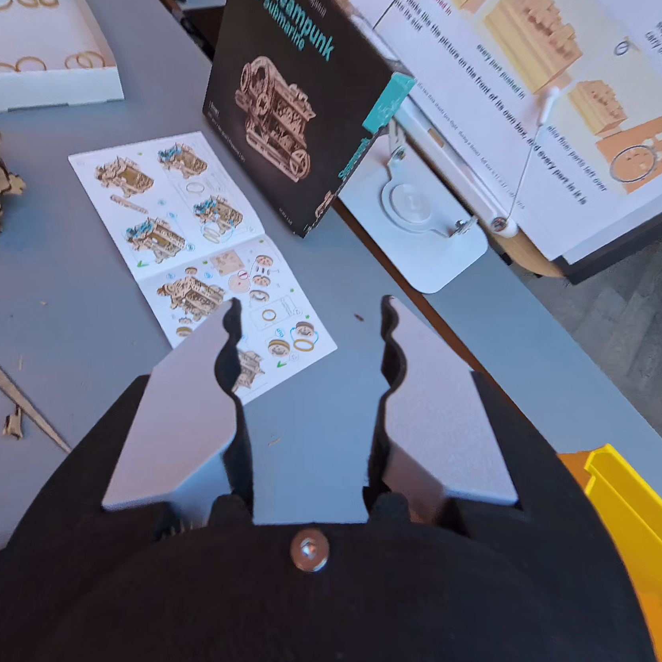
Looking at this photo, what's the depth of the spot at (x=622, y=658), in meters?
Approximately 0.046 meters.

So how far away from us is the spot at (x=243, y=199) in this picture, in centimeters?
35.3 centimeters, roughly.

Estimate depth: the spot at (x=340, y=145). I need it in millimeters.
About 278 millimeters from the camera.

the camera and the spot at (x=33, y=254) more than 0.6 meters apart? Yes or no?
no

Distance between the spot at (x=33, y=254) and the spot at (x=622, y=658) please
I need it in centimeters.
About 39.4 centimeters, straight-line.

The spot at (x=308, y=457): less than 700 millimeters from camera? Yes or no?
yes

